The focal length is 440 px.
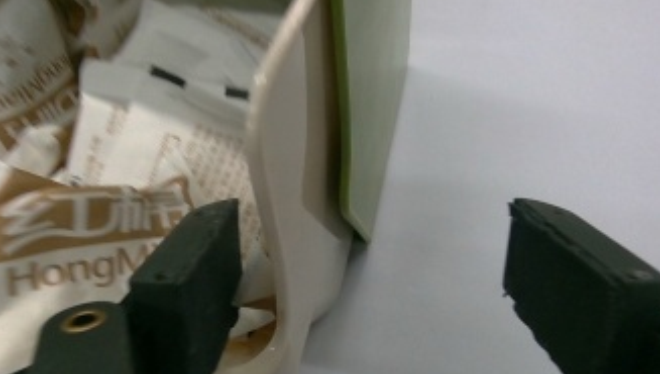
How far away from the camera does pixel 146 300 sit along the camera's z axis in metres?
0.066

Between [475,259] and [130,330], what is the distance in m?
0.135

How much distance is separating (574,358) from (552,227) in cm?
2.3

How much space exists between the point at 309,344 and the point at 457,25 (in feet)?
0.679

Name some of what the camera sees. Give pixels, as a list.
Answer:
- white packets [41,233]

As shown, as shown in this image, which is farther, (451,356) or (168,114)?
(451,356)

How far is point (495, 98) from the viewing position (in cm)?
22.2

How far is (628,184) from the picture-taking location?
0.595 ft

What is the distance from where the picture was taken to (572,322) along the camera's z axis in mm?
73

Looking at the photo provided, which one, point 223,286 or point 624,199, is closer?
point 223,286

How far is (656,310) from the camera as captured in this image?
0.206 feet

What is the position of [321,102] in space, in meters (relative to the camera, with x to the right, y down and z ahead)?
(-0.001, -0.016, 0.086)

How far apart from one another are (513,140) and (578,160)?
0.094ft

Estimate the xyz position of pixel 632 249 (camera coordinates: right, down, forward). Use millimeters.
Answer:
(116, 24, 163)

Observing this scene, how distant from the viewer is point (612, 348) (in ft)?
0.213

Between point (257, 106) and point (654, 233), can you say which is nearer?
point (257, 106)

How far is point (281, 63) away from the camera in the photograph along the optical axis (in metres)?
0.065

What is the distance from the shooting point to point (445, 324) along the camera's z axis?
153mm
